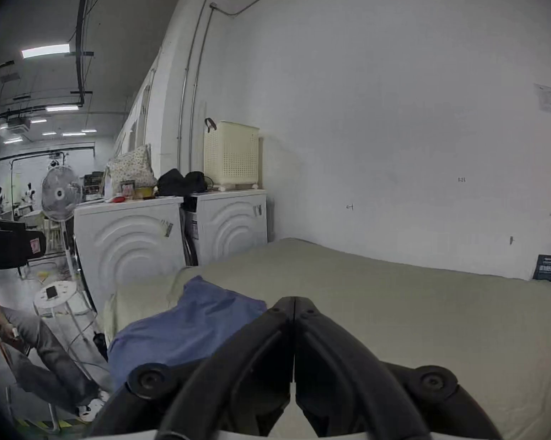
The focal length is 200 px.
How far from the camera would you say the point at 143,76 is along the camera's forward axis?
2907mm

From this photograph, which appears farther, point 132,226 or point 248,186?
point 248,186

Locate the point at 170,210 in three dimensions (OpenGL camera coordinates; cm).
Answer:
(-53.5, 4.5, -94.6)

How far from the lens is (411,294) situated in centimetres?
60.5

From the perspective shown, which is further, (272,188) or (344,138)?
(272,188)

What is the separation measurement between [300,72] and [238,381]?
65.57 inches

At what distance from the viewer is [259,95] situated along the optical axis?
5.095ft

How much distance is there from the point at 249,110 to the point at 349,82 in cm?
96.5

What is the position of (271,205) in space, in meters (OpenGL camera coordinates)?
(-0.030, 0.117, -1.608)

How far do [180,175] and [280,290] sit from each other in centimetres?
90.0

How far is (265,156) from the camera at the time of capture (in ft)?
5.230

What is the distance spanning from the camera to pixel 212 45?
1654 mm

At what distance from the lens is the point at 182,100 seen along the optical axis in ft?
5.346

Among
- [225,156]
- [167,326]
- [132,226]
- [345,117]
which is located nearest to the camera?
[167,326]

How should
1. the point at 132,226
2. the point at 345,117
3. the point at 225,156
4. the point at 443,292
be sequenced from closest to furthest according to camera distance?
the point at 443,292, the point at 132,226, the point at 345,117, the point at 225,156

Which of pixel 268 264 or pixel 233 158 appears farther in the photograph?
pixel 233 158

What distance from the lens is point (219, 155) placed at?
1.310 m

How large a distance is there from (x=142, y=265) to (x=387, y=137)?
144.0 centimetres

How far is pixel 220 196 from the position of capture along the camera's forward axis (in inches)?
45.94

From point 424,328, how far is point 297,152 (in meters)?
1.270

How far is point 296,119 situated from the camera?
4.386 ft

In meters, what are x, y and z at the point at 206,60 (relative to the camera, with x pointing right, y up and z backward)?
(-0.805, 1.707, -1.676)

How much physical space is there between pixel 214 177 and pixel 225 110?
1.015 metres
